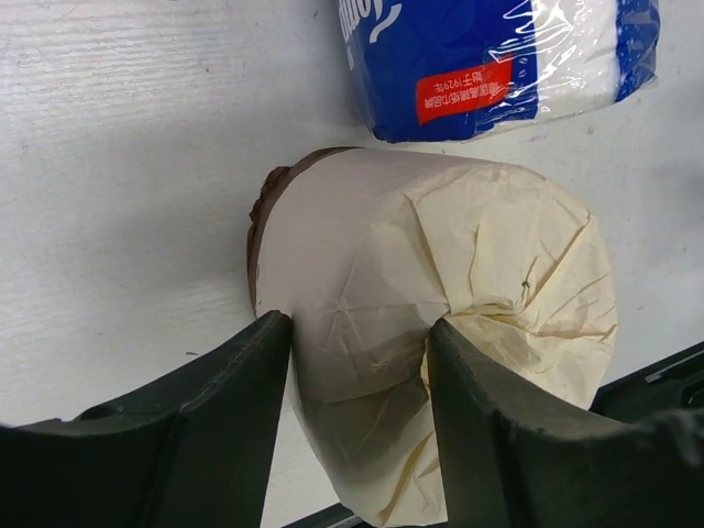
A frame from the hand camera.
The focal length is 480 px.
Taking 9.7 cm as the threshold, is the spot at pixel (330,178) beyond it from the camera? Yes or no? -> Yes.
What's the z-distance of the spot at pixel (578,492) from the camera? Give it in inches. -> 1.7 in.
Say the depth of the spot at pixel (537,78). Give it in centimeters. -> 13.9 cm.
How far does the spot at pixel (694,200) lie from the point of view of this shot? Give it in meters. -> 0.339 m.
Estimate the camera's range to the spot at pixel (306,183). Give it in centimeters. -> 17.0 cm.
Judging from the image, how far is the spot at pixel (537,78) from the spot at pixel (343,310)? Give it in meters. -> 0.089 m.
